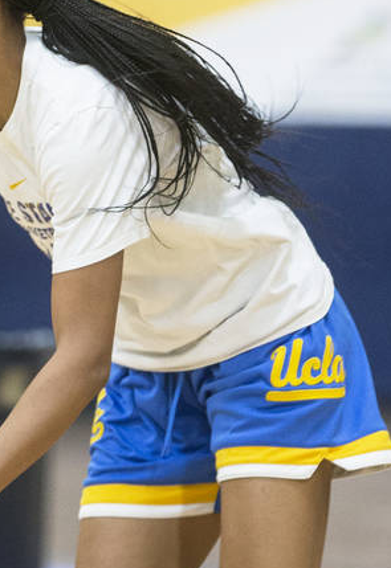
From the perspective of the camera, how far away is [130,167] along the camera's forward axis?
7117 millimetres

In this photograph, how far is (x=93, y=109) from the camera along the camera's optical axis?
7107 millimetres

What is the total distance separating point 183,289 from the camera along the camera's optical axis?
7624 millimetres

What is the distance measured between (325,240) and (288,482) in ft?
63.5

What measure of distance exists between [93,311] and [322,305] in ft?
2.79

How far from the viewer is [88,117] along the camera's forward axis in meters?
7.09

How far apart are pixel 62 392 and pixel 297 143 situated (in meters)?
20.8

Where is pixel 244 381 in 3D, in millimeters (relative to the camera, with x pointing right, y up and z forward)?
(83, -165, 7578)

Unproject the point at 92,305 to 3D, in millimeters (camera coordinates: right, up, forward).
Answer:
(-161, -33, 6997)

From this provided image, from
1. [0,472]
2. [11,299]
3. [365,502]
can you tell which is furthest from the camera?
[11,299]

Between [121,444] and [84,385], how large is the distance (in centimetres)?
95

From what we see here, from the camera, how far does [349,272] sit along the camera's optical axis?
31.1m

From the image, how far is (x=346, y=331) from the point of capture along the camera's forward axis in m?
7.86

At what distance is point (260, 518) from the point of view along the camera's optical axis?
743 cm

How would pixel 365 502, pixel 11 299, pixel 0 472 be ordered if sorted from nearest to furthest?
1. pixel 0 472
2. pixel 365 502
3. pixel 11 299

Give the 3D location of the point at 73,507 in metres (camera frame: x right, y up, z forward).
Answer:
(-0.60, -1.10, 22.16)

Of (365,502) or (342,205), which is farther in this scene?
(342,205)

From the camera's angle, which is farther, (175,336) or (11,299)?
(11,299)

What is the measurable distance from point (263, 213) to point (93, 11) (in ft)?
1.66

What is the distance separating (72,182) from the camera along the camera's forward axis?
23.1 feet

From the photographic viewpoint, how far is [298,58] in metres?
34.0

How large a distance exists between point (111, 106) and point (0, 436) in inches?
22.8
